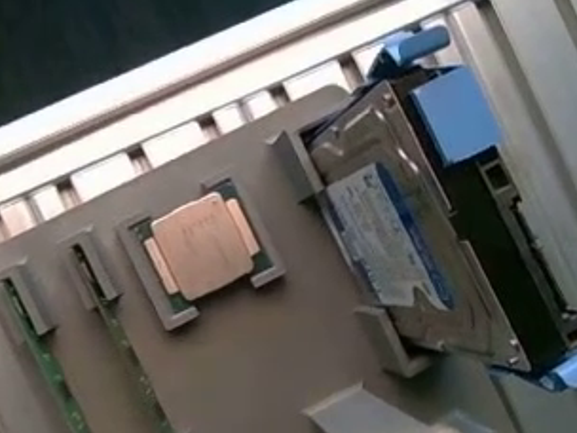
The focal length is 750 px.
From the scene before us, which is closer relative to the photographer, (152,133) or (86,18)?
(152,133)

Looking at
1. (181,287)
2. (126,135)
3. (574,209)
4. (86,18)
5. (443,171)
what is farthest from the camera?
(86,18)

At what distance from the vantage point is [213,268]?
35.9 centimetres

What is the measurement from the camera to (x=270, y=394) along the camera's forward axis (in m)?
0.372

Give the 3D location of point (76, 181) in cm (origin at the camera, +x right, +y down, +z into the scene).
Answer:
(-10.8, -1.8, 37.2)

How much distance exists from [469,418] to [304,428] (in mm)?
84

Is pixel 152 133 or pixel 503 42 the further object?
pixel 503 42

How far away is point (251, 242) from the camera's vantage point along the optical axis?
36.4 cm

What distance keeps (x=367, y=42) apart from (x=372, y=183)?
13.9 centimetres

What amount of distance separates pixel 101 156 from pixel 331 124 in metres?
0.129

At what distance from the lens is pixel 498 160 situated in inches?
9.59

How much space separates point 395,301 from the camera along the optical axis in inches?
12.99

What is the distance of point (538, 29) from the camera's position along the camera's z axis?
0.422 metres

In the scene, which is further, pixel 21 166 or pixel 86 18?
pixel 86 18

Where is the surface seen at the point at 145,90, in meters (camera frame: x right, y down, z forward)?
(-0.074, -0.065, 0.382)

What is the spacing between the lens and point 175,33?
1238 millimetres

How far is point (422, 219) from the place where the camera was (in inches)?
10.24

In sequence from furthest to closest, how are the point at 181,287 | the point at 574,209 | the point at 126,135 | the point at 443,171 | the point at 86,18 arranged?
1. the point at 86,18
2. the point at 574,209
3. the point at 126,135
4. the point at 181,287
5. the point at 443,171

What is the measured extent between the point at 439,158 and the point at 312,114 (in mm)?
122

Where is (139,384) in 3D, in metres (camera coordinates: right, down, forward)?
(-0.071, 0.080, 0.350)

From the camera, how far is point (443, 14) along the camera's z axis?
0.415m

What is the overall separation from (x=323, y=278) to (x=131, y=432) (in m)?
0.122
